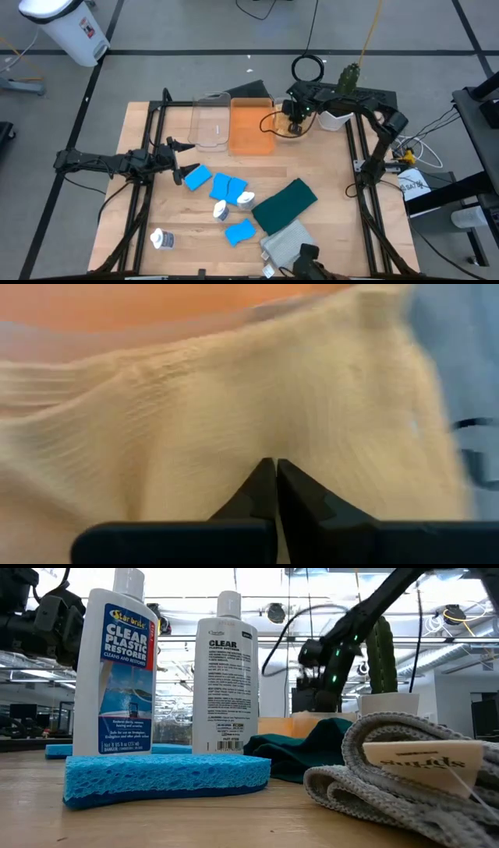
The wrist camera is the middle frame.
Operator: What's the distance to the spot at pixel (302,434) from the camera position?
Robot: 4.6 inches
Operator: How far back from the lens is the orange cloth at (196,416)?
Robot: 4.6 inches
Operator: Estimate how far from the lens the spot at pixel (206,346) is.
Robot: 4.7 inches
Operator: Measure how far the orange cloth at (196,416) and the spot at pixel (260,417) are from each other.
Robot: 1.2 inches
